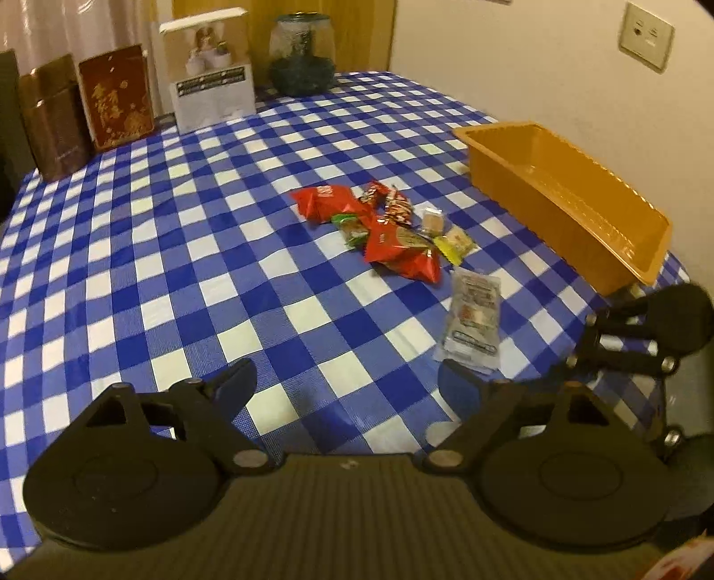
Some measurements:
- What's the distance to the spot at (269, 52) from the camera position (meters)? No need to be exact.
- 0.50 m
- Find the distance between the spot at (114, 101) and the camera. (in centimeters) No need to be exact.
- 37 cm
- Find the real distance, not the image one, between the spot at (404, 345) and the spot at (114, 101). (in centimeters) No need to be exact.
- 54 cm
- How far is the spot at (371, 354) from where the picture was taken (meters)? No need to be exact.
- 0.23 m
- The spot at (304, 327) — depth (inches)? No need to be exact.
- 10 in
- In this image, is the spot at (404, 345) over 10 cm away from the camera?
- yes
